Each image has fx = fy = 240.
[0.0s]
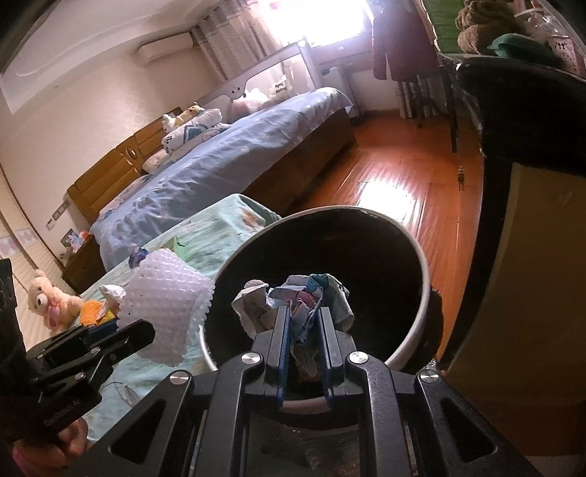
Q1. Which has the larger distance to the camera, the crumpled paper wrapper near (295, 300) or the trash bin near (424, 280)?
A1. trash bin

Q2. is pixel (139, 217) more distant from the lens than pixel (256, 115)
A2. Nope

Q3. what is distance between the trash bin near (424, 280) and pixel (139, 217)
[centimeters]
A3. 81.6

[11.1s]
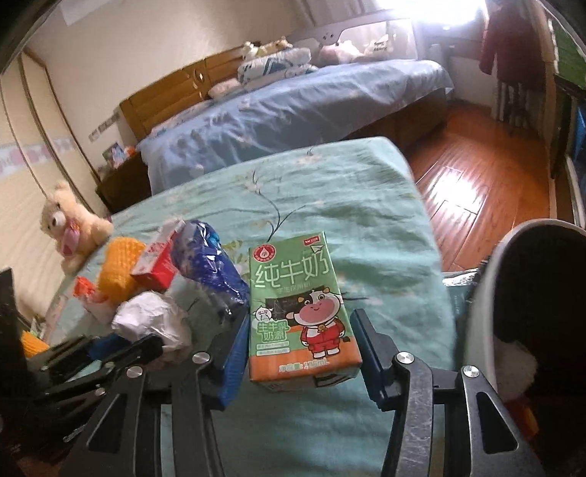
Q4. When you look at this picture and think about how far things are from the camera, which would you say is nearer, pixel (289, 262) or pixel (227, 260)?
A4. pixel (289, 262)

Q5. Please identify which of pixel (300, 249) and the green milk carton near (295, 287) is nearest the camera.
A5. green milk carton near (295, 287)

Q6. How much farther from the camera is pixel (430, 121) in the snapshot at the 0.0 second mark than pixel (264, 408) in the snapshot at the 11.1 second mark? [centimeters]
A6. 153.4

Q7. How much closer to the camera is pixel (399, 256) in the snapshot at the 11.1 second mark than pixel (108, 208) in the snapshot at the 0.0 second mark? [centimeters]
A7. 158.6

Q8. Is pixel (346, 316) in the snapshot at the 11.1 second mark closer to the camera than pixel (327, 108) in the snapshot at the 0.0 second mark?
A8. Yep

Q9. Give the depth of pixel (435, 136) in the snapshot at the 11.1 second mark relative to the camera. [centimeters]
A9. 127.4

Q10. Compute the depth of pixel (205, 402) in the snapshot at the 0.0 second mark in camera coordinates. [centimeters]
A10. 5.8

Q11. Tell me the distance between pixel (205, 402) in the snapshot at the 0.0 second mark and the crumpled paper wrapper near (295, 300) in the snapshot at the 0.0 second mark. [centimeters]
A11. 6.8

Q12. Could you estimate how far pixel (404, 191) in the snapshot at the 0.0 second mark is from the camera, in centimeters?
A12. 106.5

